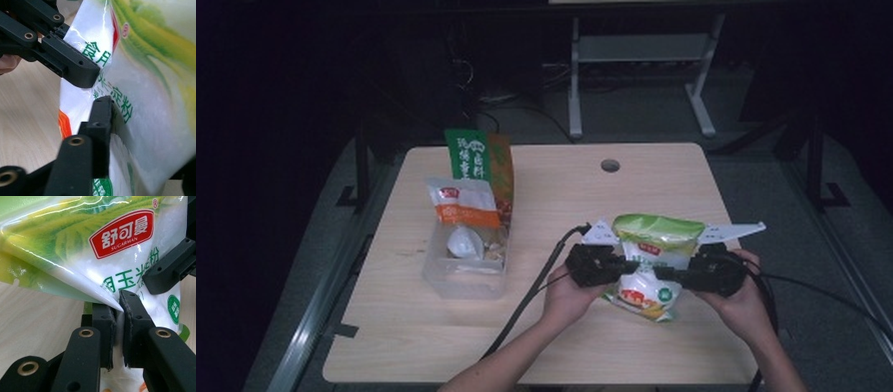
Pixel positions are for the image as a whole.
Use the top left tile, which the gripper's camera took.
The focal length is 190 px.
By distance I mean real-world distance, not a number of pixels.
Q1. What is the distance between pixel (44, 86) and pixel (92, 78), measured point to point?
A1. Around 16cm.

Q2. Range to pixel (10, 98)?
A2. Around 28cm.

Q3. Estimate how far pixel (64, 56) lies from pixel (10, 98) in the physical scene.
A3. Around 19cm.

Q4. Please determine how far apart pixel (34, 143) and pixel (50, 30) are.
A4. Around 13cm.

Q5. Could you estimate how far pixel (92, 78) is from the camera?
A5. Around 12cm.

